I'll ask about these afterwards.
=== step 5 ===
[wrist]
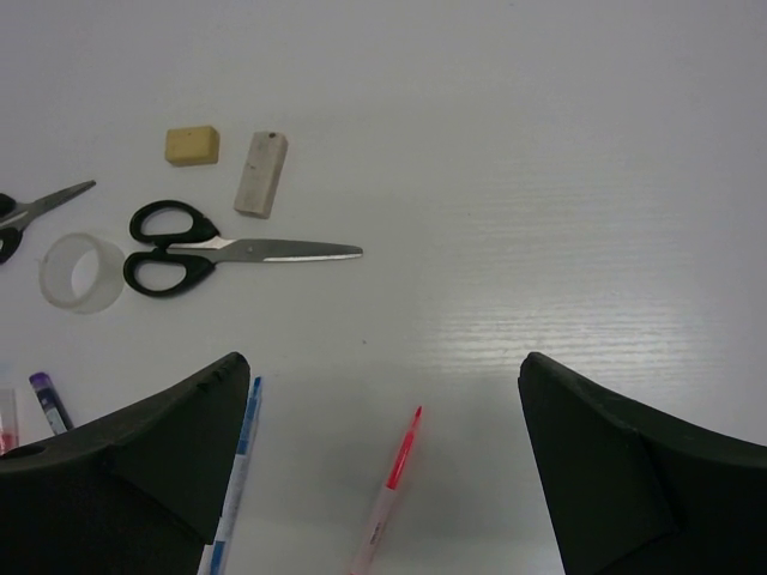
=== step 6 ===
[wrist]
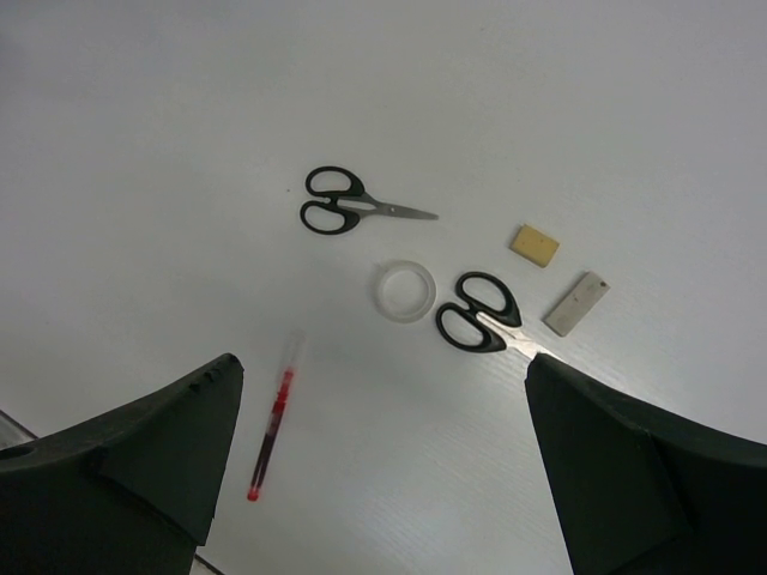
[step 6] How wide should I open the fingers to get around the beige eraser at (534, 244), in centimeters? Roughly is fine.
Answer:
about 3 cm
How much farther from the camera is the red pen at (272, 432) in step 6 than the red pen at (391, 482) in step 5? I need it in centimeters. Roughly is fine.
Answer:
14 cm
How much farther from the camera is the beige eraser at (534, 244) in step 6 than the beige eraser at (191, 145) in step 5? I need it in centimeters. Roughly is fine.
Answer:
7 cm
